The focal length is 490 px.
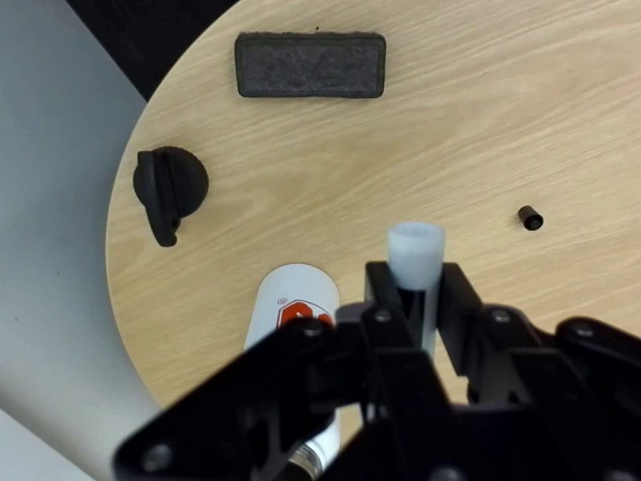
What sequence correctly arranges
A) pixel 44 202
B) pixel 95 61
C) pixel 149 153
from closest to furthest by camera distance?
1. pixel 149 153
2. pixel 44 202
3. pixel 95 61

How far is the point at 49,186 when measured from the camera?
2.305 feet

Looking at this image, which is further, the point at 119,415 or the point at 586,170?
the point at 119,415

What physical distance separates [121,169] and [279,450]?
0.437 m

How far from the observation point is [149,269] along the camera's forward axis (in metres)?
0.540

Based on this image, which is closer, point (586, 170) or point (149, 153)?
point (149, 153)

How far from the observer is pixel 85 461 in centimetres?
54.1

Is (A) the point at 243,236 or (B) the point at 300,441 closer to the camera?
(B) the point at 300,441

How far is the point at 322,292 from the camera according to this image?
0.499m

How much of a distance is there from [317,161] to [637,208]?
32.1cm

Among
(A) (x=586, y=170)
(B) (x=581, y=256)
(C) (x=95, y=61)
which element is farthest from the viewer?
(C) (x=95, y=61)

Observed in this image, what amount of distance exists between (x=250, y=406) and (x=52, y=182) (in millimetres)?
730

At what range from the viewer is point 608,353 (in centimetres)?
11.0

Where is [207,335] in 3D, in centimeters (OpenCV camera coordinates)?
(-13.3, 11.2, 57.8)

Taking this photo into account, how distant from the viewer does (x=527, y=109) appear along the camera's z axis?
1.453 ft

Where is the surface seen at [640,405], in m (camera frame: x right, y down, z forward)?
(0.070, 0.036, 0.107)

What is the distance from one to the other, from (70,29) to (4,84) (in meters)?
0.316

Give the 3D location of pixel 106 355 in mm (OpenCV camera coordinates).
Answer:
(-277, 149, 637)

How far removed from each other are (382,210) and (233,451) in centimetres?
42.1

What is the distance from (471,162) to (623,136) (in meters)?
0.139

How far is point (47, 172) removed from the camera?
28.01 inches

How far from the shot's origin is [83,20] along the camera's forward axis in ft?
3.463

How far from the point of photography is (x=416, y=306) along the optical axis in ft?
0.513
